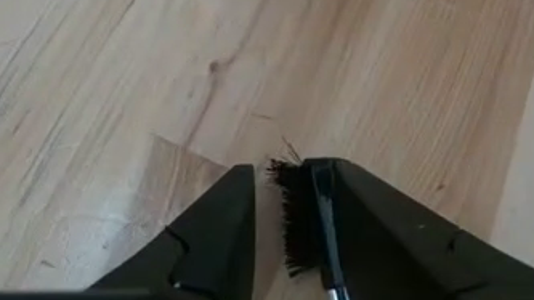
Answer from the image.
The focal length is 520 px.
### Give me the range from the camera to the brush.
Roughly 12.6 centimetres

